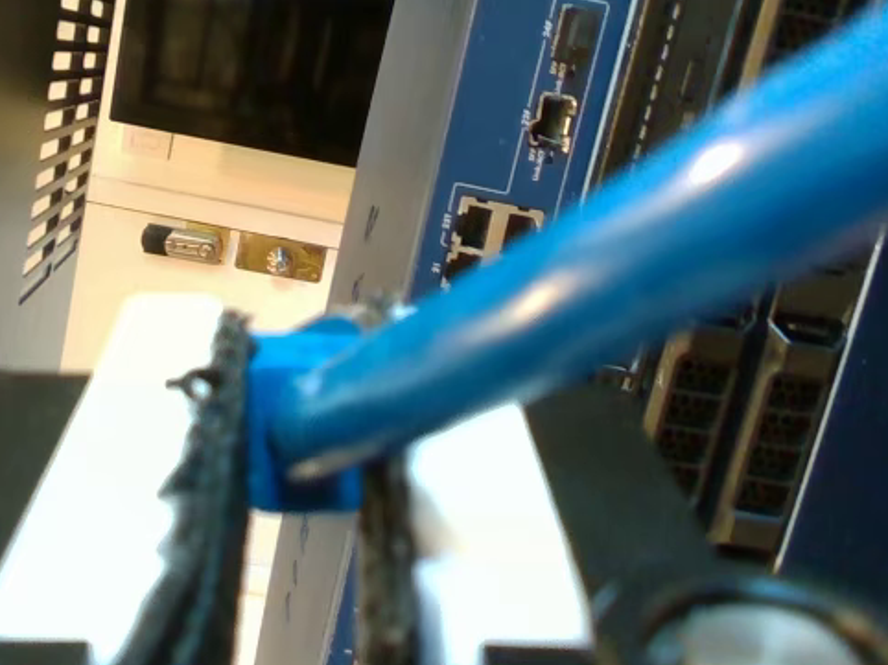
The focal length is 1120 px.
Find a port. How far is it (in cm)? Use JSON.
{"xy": [553, 122], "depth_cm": 32.4}
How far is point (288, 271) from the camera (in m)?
2.929
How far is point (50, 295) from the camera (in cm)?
61.0
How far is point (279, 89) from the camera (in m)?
2.724
